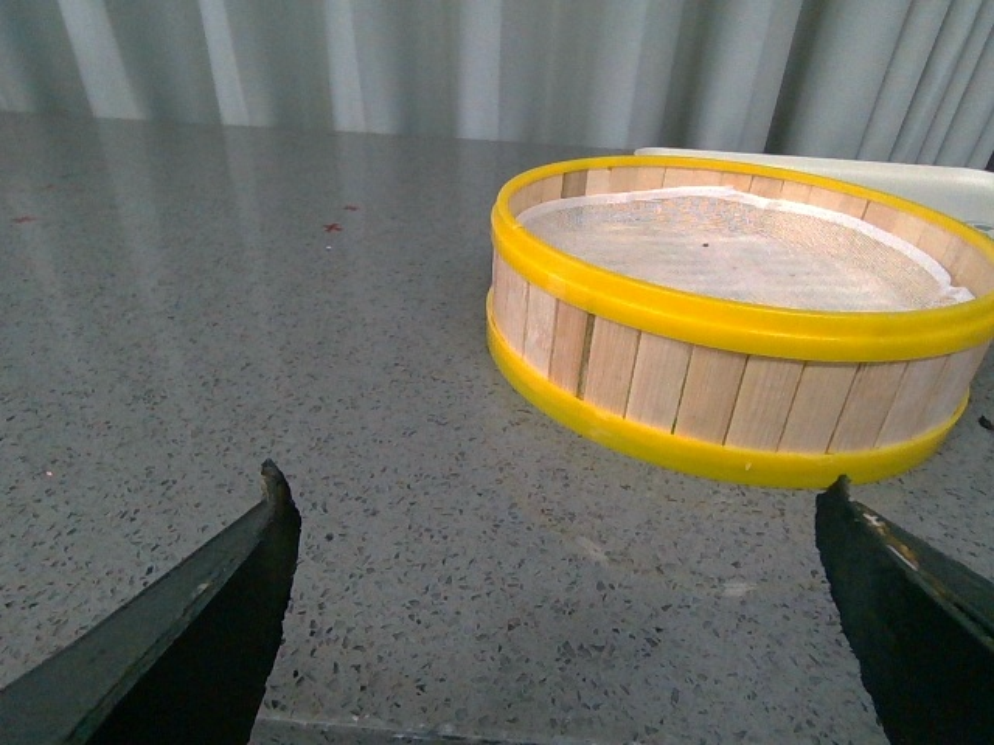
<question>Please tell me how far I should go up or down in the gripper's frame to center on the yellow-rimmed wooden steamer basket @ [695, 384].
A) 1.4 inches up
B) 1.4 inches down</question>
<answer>B</answer>
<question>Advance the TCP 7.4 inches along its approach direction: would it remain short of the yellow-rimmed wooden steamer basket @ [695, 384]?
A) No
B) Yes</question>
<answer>A</answer>
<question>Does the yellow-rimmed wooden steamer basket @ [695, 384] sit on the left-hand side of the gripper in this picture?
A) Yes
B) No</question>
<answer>B</answer>
